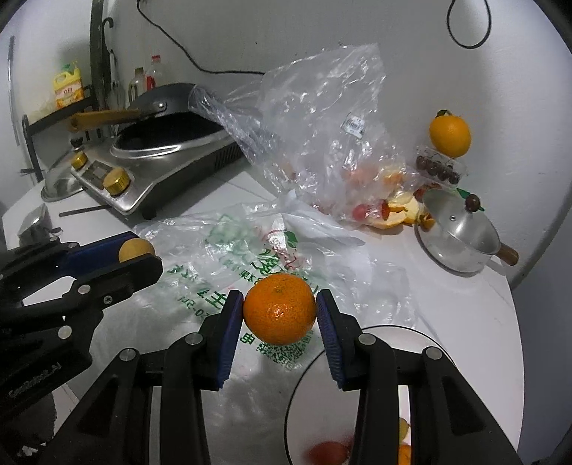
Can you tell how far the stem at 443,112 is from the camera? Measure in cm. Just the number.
35.8
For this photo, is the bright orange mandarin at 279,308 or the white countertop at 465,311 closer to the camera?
bright orange mandarin
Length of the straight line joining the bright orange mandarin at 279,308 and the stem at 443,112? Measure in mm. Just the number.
518
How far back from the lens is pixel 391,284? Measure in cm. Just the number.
21.7
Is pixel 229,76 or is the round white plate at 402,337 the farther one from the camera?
pixel 229,76
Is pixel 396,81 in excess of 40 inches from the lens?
no
